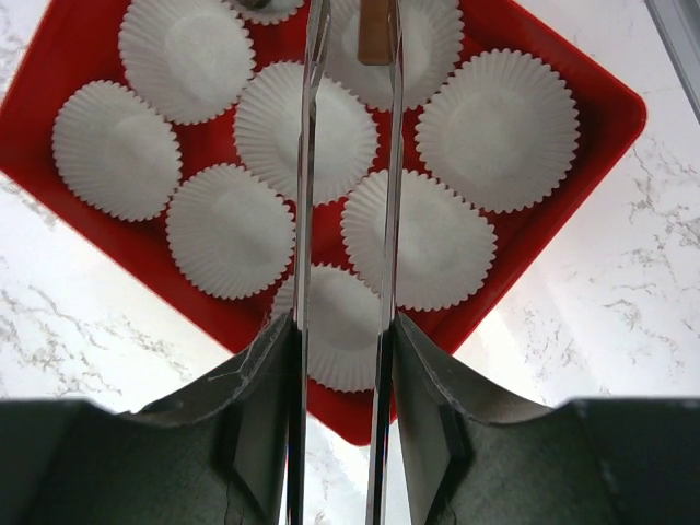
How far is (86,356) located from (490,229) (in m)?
0.279

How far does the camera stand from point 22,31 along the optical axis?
267 millimetres

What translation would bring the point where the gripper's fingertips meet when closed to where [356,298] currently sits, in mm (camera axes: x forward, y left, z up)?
(82, -6, 2)

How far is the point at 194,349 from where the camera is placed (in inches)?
11.13

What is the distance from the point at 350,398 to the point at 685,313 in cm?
19.2

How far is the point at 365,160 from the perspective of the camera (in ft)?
0.715

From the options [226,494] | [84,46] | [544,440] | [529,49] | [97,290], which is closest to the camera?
[544,440]

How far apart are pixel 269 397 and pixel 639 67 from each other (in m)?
0.250

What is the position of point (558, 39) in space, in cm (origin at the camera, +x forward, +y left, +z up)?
(17.0, -8.5, 9.0)

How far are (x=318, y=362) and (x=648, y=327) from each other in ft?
0.614

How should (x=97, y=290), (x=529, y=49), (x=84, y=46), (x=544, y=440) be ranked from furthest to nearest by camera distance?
(x=97, y=290) > (x=84, y=46) > (x=529, y=49) > (x=544, y=440)

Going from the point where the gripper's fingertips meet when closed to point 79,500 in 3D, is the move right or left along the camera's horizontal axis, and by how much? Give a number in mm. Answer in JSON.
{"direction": "left", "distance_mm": 20}

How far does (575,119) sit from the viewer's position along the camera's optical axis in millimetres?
202

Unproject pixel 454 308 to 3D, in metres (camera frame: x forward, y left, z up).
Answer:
(0.232, -0.058, -0.025)

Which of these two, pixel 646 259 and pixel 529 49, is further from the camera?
pixel 646 259

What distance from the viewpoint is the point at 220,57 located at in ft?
0.727

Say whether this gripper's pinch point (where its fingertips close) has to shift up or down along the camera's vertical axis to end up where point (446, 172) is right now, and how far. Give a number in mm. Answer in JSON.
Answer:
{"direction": "up", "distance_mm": 66}

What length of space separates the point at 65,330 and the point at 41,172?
0.120 meters

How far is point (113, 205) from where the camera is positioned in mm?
241

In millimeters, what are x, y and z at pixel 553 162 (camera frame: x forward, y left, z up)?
(204, -99, 49)

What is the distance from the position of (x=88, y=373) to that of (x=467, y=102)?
301 mm

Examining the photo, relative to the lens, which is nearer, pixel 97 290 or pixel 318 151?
pixel 318 151

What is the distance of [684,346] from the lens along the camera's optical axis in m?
0.237

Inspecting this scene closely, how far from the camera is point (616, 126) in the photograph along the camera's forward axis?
0.599ft

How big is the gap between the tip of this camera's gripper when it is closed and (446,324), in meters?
0.096

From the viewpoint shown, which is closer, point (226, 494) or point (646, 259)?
point (226, 494)

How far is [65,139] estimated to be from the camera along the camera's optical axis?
0.242m
